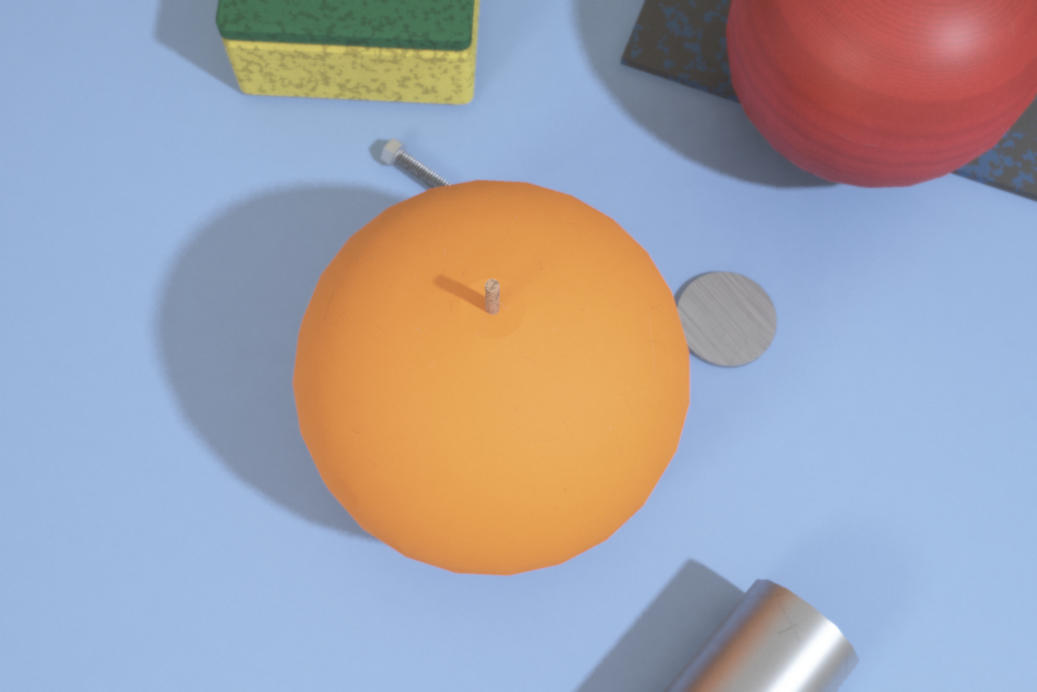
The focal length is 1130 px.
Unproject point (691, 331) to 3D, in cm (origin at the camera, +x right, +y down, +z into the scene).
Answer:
(4.2, -0.3, 27.8)

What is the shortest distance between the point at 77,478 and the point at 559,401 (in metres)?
0.130

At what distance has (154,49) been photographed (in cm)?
30.5

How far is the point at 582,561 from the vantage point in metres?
0.260

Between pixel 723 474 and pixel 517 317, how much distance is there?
9.1 cm

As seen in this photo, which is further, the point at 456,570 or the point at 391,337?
the point at 456,570

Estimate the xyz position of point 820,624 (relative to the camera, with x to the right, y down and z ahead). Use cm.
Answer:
(6.1, 5.6, 23.0)

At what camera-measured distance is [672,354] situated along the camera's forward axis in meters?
0.216

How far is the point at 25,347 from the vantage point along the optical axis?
0.903 feet

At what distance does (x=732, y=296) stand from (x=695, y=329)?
0.013 m

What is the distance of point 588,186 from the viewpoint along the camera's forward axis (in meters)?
0.293

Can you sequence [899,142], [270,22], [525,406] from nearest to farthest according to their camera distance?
1. [525,406]
2. [899,142]
3. [270,22]

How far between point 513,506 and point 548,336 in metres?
0.031

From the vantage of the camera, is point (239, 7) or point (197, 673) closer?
point (197, 673)

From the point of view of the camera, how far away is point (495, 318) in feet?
0.656

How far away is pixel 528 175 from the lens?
0.294m

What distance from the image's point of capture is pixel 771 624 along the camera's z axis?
232mm
